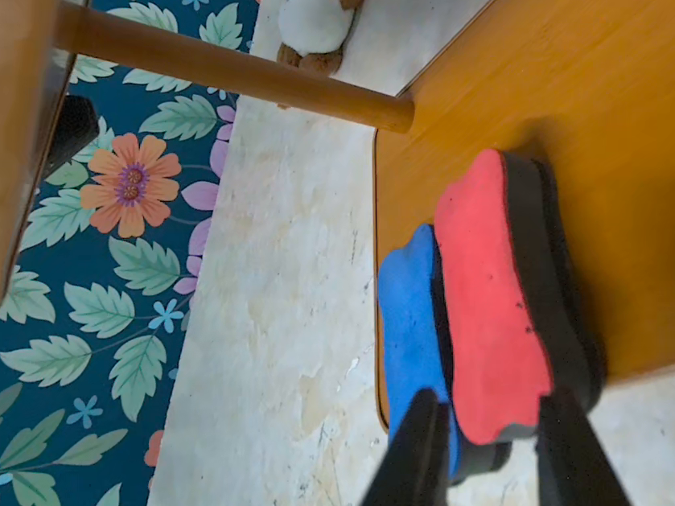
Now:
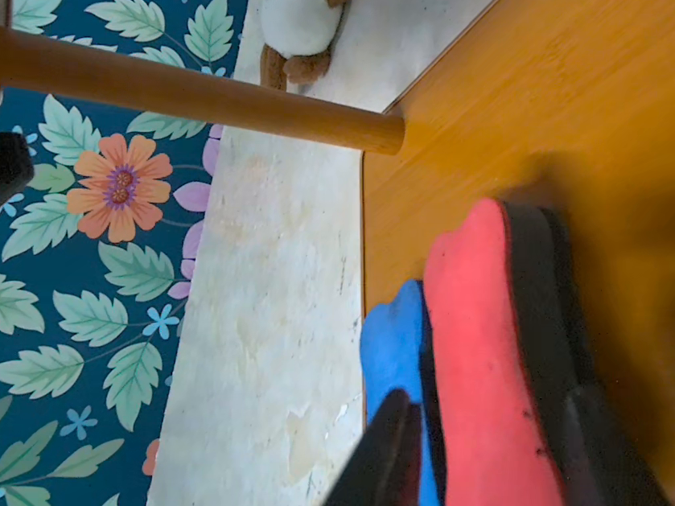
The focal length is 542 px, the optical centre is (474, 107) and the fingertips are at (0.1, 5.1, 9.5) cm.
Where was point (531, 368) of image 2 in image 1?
[523, 272]
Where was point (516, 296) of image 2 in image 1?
[511, 221]
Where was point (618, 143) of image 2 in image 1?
[592, 105]
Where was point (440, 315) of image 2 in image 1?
[448, 246]
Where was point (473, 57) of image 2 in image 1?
[476, 45]
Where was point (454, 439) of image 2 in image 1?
[460, 338]
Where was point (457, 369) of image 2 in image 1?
[463, 285]
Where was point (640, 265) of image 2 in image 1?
[607, 198]
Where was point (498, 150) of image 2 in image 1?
[495, 120]
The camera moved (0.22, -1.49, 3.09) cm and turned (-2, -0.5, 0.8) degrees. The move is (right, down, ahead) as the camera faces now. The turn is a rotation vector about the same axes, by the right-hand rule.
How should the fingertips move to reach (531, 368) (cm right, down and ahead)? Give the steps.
Same point in image 1: (523, 272)
Lens distortion: small
With the camera's turn undone = (523, 272) rotated by (2, 0.5, -0.8) degrees = (529, 251)
Parallax in y = 251 − 368 = -117 px
Pixels from centre = 251 − 107 = 144 px
Depth = (focal length × move down − pixels from centre × move ahead) / parallax = (542 × (-1.49) − 144 × 3.09) / (-117) = (-807.58 − 444.96) / (-117) = -1252.54 / (-117) = 10.7 cm
Right of the camera ≈ 1.1 cm
Down from the camera ≈ 4.8 cm
Offset = (right, down, depth) − fingertips = (1.1, 4.8, 10.7) − (0.1, 5.1, 9.5) = (1.0, -0.3, 1.2) cm
Is that point where the fingertips would close? maybe
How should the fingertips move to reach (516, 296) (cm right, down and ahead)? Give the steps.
Same point in image 1: (511, 221)
Lens distortion: small
With the camera's turn undone = (511, 221) rotated by (2, 0.5, -0.8) degrees = (517, 201)
Parallax in y = 201 − 296 = -95 px
Pixels from centre = 201 − 107 = 94 px
Depth = (focal length × move down − pixels from centre × move ahead) / parallax = (542 × (-1.49) − 94 × 3.09) / (-95) = (-807.58 − 290.46) / (-95) = -1098.04 / (-95) = 11.6 cm
Right of the camera ≈ 0.9 cm
Down from the camera ≈ 3.8 cm
Offset = (right, down, depth) − fingertips = (0.9, 3.8, 11.6) − (0.1, 5.1, 9.5) = (0.8, -1.3, 2.1) cm
Is that point where the fingertips would close? no
